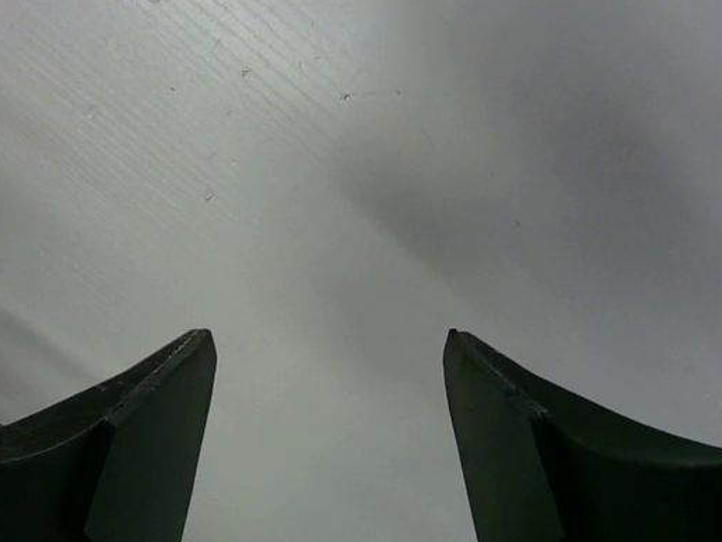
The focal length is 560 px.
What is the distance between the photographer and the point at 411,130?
18.9 centimetres

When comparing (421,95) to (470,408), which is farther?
(421,95)

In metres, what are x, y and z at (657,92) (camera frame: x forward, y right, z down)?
(0.173, 0.090, -0.055)

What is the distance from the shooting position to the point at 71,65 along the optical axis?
193 mm

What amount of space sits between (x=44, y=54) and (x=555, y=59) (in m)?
0.176

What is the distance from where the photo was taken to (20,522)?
0.058 metres

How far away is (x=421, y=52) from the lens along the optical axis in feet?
0.578

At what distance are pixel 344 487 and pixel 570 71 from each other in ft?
0.745

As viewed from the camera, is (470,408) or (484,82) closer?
(470,408)

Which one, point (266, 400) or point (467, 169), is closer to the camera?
point (467, 169)

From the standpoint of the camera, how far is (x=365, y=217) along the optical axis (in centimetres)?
21.0

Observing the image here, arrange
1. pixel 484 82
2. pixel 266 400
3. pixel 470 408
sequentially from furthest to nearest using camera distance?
pixel 266 400 > pixel 484 82 > pixel 470 408

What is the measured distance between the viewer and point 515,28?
16.9 centimetres

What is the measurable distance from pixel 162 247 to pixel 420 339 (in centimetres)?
11.6

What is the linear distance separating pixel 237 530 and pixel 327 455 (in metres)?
0.099

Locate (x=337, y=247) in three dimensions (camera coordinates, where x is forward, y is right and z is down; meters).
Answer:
(0.218, -0.010, -0.009)

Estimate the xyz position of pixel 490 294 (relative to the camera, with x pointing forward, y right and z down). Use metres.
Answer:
(0.220, 0.050, 0.009)

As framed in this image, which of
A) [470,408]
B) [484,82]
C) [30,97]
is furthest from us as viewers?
[30,97]

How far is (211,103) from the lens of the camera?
0.636 feet

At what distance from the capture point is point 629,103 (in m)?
0.176

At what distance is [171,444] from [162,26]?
0.463ft

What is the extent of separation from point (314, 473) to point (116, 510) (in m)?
0.222

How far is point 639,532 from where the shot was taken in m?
0.057
